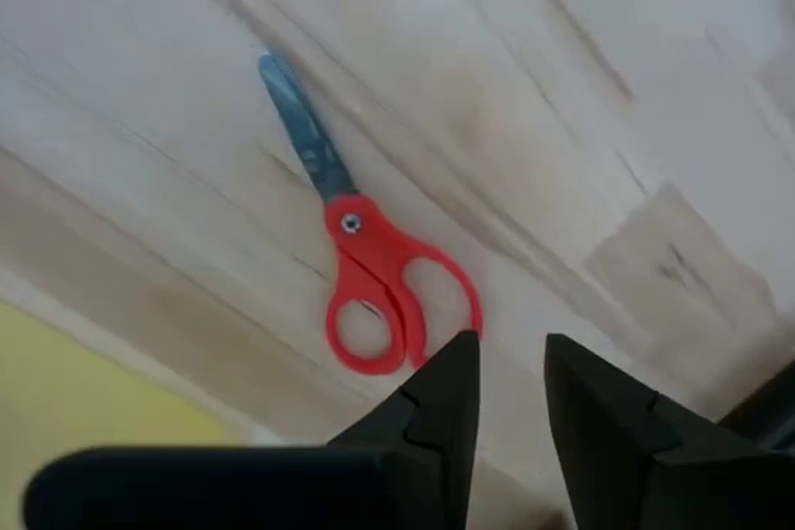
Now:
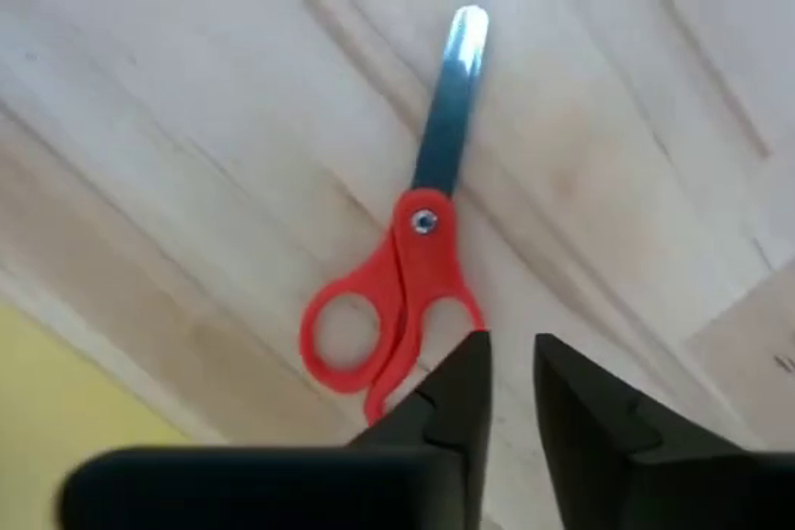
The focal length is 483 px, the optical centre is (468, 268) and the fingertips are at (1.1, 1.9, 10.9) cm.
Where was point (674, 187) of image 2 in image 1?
[559, 132]
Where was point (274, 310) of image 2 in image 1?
[242, 280]
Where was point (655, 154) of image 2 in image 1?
[541, 107]
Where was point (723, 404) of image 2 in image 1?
[618, 310]
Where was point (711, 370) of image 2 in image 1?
[606, 283]
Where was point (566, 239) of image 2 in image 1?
[477, 186]
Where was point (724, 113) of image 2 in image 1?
[593, 66]
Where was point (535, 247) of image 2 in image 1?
[451, 196]
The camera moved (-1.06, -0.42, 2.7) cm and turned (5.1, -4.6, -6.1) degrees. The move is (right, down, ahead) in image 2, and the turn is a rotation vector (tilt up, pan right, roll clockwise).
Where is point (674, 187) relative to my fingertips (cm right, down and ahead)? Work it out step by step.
Match in image 1: (559, 132)
Lens distortion: small
Without the rotation = (559, 132) rotated by (-5.1, 4.6, 6.1) degrees = (609, 188)
Shift in x = 609 - 674 = -65 px
Pixels from centre = 609 - 468 = 141 px
Depth = (focal length * move right - pixels from centre * move ahead) / shift = (483 * (-1.06) - 141 * 2.7) / (-65) = (-511.98 - 380.7) / (-65) = -892.68 / (-65) = 13.7 cm
Right of the camera = (x - centre x) * depth / focal length = (674 - 468) * 13.7 / 483 = 5.8 cm
Down from the camera = (y - centre y) * depth / focal length = (187 - 268) * 13.7 / 483 = -2.3 cm
From the fingertips = (right, down, depth) - fingertips = (5.8, -2.3, 13.7) - (1.1, 1.9, 10.9) = (4.7, -4.2, 2.8) cm
Is that point where the fingertips would close? no
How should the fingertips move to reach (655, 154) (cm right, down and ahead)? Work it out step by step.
Match in image 1: (541, 107)
Lens distortion: small
Without the rotation = (541, 107) rotated by (-5.1, 4.6, 6.1) degrees = (593, 162)
Shift in x = 593 - 655 = -62 px
Pixels from centre = 593 - 468 = 125 px
Depth = (focal length * move right - pixels from centre * move ahead) / shift = (483 * (-1.06) - 125 * 2.7) / (-62) = (-511.98 - 337.5) / (-62) = -849.48 / (-62) = 13.7 cm
Right of the camera = (x - centre x) * depth / focal length = (655 - 468) * 13.7 / 483 = 5.3 cm
Down from the camera = (y - centre y) * depth / focal length = (154 - 268) * 13.7 / 483 = -3.2 cm
From the fingertips = (right, down, depth) - fingertips = (5.3, -3.2, 13.7) - (1.1, 1.9, 10.9) = (4.2, -5.1, 2.8) cm
Is that point where the fingertips would close? no
